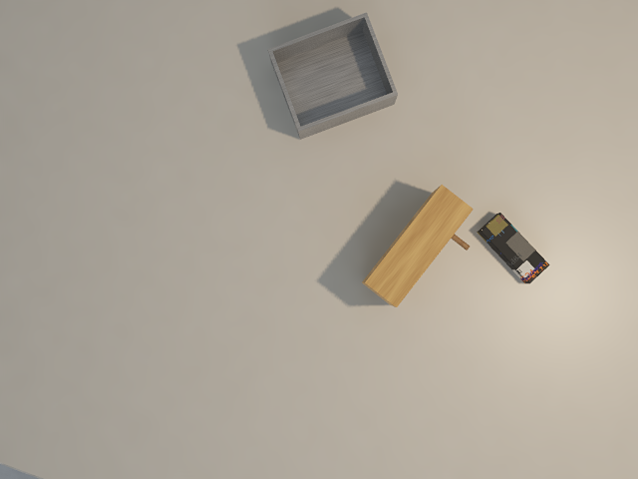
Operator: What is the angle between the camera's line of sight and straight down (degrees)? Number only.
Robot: 3
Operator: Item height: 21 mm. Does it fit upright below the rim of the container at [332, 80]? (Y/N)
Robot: Y
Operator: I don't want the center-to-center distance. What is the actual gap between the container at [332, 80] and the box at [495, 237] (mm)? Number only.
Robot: 129
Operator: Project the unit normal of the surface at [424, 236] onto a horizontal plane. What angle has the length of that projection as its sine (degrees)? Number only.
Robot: 0
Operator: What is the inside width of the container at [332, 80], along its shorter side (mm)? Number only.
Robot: 67
